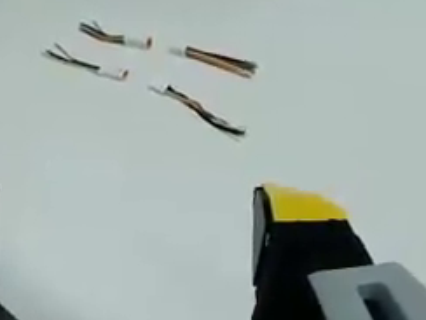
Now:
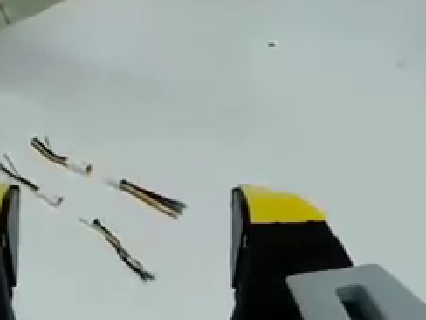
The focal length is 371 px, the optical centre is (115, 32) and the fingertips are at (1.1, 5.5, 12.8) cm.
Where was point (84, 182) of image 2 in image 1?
[147, 55]
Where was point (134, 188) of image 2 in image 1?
[202, 54]
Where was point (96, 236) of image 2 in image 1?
[171, 102]
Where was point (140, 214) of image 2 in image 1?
[214, 76]
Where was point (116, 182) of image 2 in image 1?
[181, 50]
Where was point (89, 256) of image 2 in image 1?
[166, 120]
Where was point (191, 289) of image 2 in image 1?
[282, 141]
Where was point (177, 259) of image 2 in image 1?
[263, 115]
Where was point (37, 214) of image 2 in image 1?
[101, 91]
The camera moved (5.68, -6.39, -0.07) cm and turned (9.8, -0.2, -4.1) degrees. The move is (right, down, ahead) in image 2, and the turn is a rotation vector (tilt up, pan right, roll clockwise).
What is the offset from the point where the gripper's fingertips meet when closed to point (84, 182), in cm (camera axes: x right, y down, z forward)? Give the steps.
Match in image 1: (147, 55)
Lens distortion: too large to triangulate
Depth ≈ 34.2 cm
Right of the camera ≈ -3.0 cm
Down from the camera ≈ 14.7 cm
Offset = (right, down, depth) − fingertips = (-3.0, 14.7, 34.2) − (1.1, 5.5, 12.8) = (-4.1, 9.2, 21.4) cm
Between the fingers? no
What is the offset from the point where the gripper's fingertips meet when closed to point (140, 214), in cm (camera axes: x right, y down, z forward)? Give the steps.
Match in image 1: (214, 76)
Lens distortion: large, but it has little effect on this depth
With the camera's turn undone = (214, 76) rotated by (-9.8, 0.2, 4.1) degrees = (213, 150)
Disparity in x = 213 − 140 = 73 px
Pixels from centre = 213 − 115 = 98 px
Depth = (focal length × move right − pixels from centre × move ahead) ÷ disparity = (371 × 5.68 − 98 × (-0.07)) ÷ 73 = (2107.28 − (-6.86)) ÷ 73 = 2114.14 ÷ 73 = 29.0 cm
Right of the camera ≈ 2.1 cm
Down from the camera ≈ 15.5 cm
Offset = (right, down, depth) − fingertips = (2.1, 15.5, 29.0) − (1.1, 5.5, 12.8) = (1.0, 10.0, 16.2) cm
Between the fingers? no
